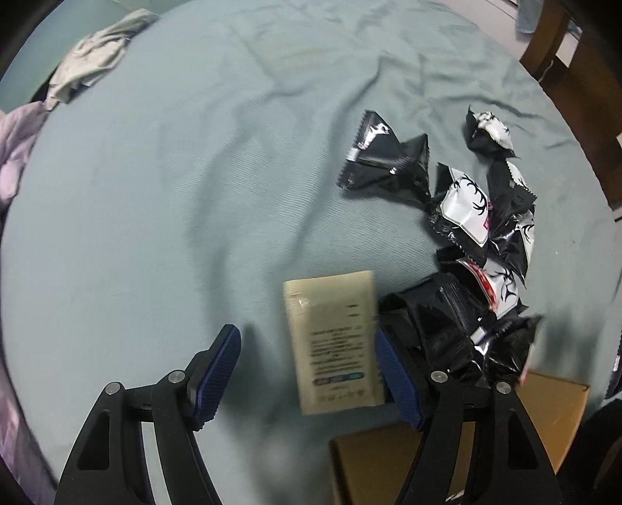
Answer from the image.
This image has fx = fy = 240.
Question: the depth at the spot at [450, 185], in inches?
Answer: roughly 5 in

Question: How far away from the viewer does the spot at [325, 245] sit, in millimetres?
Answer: roughly 142 mm

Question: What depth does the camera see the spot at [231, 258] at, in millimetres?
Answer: roughly 139 mm

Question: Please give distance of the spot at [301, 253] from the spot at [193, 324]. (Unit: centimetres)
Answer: roughly 8 cm

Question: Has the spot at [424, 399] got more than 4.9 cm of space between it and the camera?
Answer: yes

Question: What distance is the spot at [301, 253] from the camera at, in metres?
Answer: roughly 0.14 m

